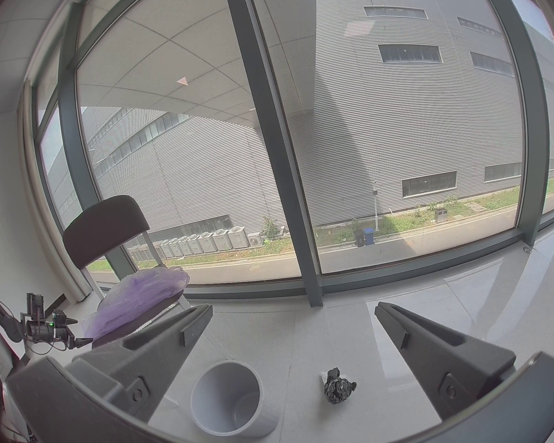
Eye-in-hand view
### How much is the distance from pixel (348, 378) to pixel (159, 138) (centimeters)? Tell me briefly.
The distance separating pixel (348, 378) and pixel (159, 138) is roughly 132.1 centimetres.

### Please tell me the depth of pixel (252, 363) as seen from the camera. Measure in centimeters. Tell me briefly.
Pixel (252, 363) sits 63.3 centimetres from the camera.

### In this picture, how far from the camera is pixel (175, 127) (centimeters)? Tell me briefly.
The range from the camera to pixel (175, 127) is 74.2 centimetres.

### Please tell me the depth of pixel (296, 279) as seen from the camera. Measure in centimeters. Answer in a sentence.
Seen from the camera, pixel (296, 279) lies at a depth of 95.2 centimetres.

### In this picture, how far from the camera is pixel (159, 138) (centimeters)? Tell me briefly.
The distance from the camera to pixel (159, 138) is 77.7 centimetres.

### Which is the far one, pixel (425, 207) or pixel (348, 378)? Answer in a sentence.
In terms of distance to the camera, between pixel (425, 207) and pixel (348, 378) the larger belongs to pixel (425, 207).

